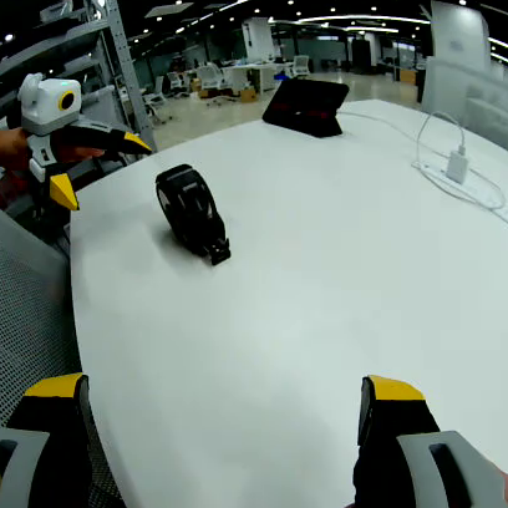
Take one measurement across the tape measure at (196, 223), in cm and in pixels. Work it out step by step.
Real size ≈ 11.1 cm
Edges: (172, 169), (214, 265)
Size in the image = √((214 - 172)² + (265 - 169)²) = 105 px
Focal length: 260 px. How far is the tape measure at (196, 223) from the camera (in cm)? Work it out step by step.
Distance = focal length · real size / size in the image = 260 · 11.1 / 105 = 27.5 cm
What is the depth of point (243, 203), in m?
0.342
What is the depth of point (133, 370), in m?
0.195
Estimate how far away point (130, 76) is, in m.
0.833
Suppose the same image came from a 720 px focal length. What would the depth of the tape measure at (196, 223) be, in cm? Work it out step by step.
Distance = focal length · real size / size in the image = 720 · 11.1 / 105 = 76.1 cm
